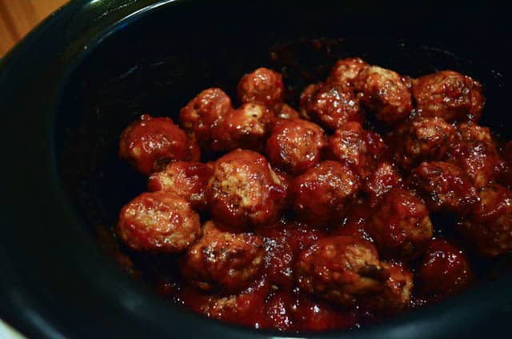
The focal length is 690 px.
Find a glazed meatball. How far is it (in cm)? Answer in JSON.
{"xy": [340, 269], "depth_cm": 31.5}
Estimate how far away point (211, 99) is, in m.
0.39
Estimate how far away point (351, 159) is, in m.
0.36
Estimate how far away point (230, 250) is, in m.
0.33
